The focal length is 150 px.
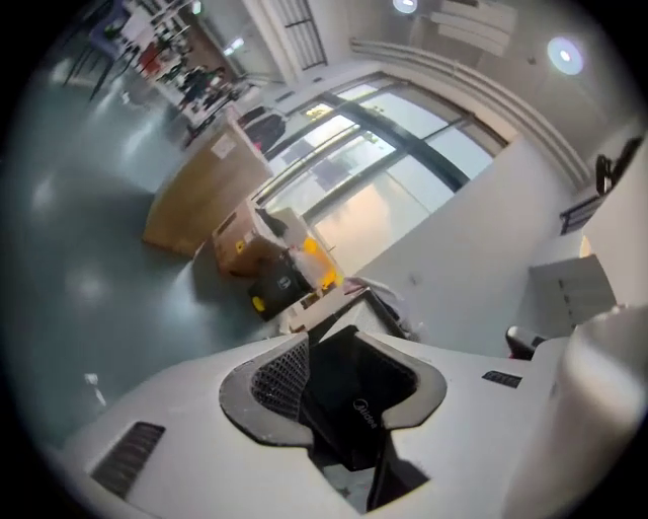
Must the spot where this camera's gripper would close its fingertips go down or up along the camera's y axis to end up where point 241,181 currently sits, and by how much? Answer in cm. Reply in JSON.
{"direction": "up", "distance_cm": 44.8}

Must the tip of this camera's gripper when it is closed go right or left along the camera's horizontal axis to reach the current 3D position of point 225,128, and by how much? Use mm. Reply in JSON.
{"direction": "left", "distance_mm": 454}

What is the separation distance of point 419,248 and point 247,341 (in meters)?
1.53

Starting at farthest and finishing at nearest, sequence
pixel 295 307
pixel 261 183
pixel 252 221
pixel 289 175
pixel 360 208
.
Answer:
pixel 289 175 > pixel 360 208 > pixel 295 307 > pixel 252 221 > pixel 261 183

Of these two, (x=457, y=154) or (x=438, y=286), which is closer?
(x=438, y=286)

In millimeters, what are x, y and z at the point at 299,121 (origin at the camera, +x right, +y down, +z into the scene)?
(-580, -2698, 2436)

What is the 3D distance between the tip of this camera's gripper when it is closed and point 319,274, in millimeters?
995

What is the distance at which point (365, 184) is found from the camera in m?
1.85

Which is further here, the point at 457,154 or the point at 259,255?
the point at 457,154

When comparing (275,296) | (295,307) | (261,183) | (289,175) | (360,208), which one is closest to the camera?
(261,183)

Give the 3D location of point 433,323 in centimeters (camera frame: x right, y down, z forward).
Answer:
(91.0, 58.1, 111.0)

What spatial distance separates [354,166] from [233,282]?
1.99m

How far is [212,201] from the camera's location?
26.55 inches

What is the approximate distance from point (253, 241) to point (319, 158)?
69.91 inches

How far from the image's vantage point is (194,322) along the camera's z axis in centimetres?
63.9

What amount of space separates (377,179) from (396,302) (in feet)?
5.77

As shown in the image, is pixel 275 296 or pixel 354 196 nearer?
pixel 275 296

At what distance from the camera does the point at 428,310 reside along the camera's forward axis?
114.3 cm

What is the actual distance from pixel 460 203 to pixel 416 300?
1055 millimetres

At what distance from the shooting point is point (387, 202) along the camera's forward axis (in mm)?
1745

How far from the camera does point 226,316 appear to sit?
2.785ft

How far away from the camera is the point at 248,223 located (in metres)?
1.02

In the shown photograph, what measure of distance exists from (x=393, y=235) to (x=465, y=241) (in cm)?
74.6

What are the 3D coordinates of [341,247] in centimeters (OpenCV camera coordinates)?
(15.6, -10.4, 177.7)

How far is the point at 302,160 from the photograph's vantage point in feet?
6.91

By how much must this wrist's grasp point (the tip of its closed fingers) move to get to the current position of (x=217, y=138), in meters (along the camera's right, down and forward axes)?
(-0.492, -0.570, 0.371)

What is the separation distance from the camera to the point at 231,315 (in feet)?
2.91
